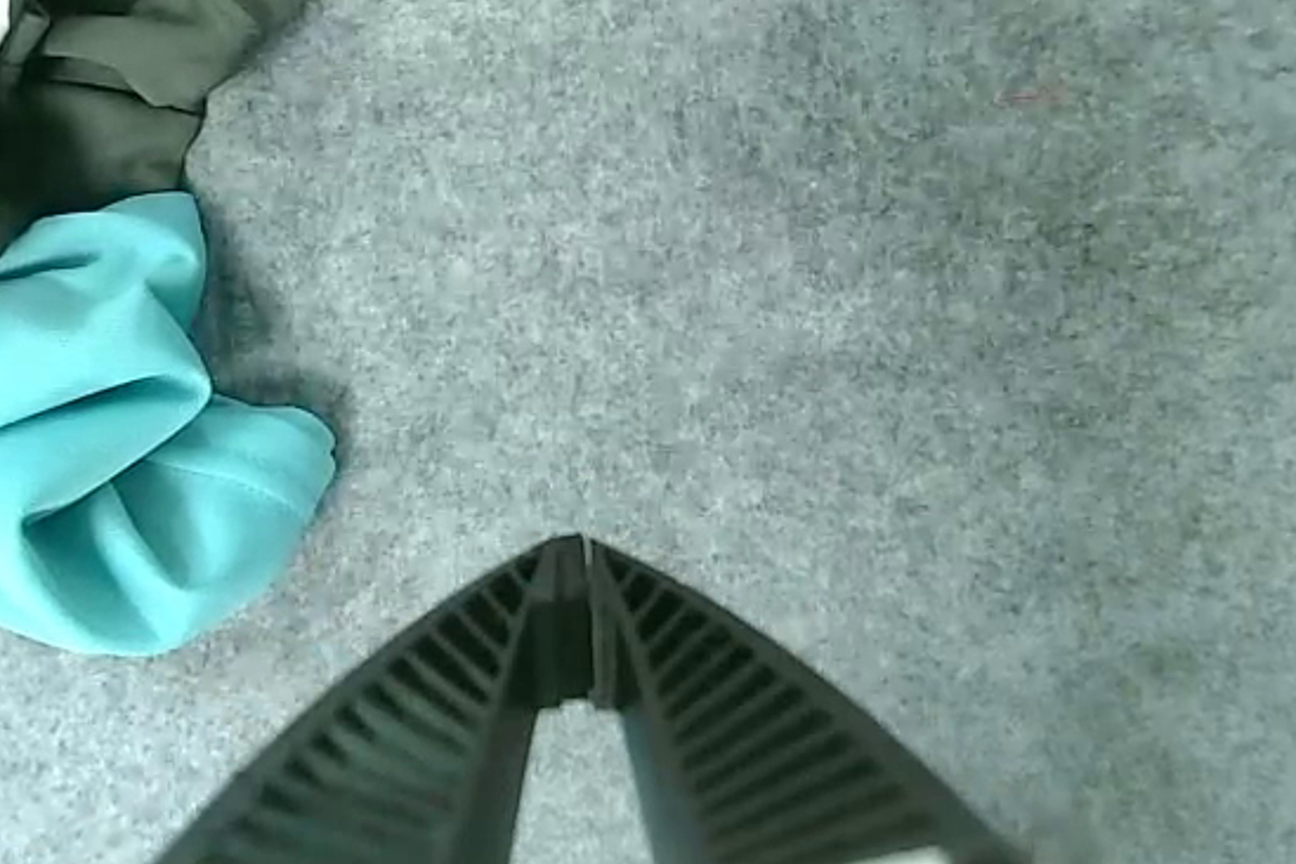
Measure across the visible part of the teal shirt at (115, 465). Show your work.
True size ~ 9.8 cm
Opposite edges: (115, 206), (115, 652)
Size in the image = 652 - 206 = 446 px
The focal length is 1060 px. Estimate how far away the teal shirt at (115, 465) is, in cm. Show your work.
Depth = focal length * true size / size in the image = 1060 * 9.8 / 446 = 23.3 cm
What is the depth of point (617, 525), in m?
0.260
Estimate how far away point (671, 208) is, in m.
0.254
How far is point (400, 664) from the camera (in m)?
0.107
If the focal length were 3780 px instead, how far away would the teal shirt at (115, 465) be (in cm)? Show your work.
Depth = focal length * true size / size in the image = 3780 * 9.8 / 446 = 83.1 cm
